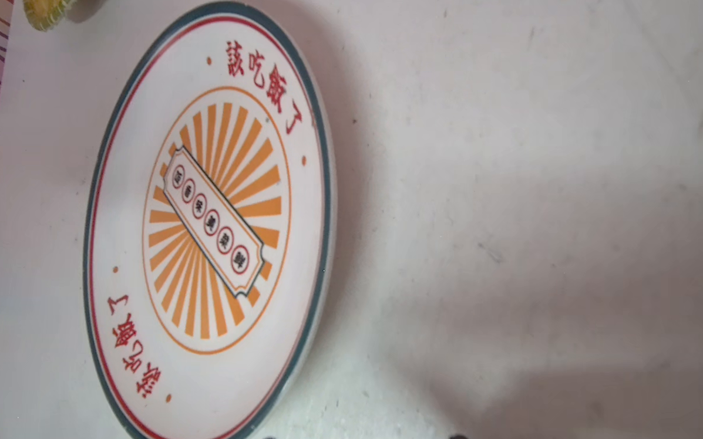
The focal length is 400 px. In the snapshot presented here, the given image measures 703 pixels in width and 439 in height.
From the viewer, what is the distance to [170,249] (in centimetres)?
20.1

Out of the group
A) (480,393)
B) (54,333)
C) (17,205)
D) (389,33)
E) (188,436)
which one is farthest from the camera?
(17,205)

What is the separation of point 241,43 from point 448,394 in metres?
0.150

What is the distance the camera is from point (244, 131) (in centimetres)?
17.5

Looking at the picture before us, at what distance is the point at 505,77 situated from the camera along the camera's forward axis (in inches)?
4.43

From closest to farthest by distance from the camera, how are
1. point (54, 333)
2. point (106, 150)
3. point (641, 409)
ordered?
1. point (641, 409)
2. point (106, 150)
3. point (54, 333)

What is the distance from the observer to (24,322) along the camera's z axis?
0.330m

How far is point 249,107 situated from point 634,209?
14.3 cm

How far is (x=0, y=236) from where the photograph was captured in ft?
1.294

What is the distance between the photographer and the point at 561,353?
9.7 cm

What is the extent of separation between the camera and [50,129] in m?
0.338

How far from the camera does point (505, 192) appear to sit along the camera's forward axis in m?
0.109

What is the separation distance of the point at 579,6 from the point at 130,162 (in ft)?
0.731

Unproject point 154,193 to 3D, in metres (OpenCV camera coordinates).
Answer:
(-0.106, -0.013, 0.216)

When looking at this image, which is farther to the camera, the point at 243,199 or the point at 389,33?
the point at 243,199

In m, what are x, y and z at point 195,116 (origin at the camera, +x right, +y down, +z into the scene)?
(-0.077, -0.047, 0.199)

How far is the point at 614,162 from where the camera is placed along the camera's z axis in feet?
0.309

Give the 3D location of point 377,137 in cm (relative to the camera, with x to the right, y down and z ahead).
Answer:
(0.9, -2.6, 13.7)

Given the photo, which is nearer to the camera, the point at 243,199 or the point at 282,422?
the point at 282,422

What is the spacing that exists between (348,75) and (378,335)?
88 mm

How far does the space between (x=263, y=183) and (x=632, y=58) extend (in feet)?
0.415

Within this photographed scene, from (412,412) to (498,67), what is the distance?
9.9cm

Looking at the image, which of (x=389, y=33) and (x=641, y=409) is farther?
(x=389, y=33)
